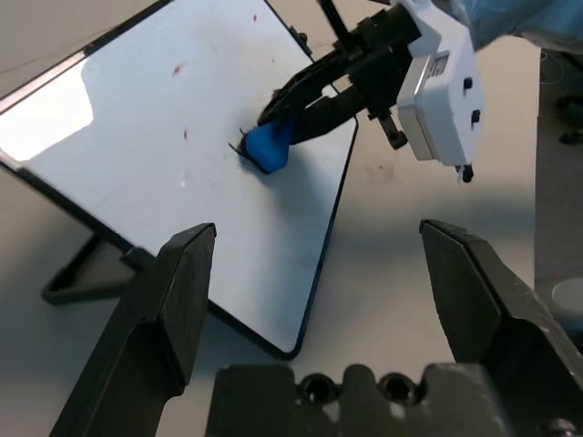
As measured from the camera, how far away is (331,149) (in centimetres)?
34.2

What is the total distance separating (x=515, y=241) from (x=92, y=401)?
0.348 meters

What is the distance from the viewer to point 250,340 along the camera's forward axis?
202 mm

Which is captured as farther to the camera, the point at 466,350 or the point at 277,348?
the point at 277,348

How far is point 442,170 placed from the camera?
14.74 inches

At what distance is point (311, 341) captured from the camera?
0.228 m

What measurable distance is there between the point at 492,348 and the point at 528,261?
0.912 feet

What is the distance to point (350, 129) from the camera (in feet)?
1.274

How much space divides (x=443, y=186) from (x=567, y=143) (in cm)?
206.8

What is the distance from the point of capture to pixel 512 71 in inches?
21.86

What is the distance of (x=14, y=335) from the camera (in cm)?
20.0

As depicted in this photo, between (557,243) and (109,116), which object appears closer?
(109,116)

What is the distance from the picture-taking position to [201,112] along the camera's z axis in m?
0.232

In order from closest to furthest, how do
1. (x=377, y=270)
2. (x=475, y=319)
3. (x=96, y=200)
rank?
(x=475, y=319) → (x=96, y=200) → (x=377, y=270)

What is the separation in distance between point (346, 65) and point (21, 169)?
188mm

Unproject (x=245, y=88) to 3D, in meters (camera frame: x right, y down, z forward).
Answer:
(-0.037, -0.102, 0.276)

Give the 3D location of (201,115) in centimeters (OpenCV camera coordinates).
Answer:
(-6.0, -6.8, 23.2)

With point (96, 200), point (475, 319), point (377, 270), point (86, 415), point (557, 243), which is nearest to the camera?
point (86, 415)

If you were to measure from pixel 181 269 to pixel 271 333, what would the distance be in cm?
13.2

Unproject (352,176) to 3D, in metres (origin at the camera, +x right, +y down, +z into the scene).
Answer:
(0.058, -0.043, 0.349)

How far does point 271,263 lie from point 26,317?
0.148 meters

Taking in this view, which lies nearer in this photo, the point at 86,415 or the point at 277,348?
the point at 86,415

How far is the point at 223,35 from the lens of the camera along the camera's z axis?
278mm
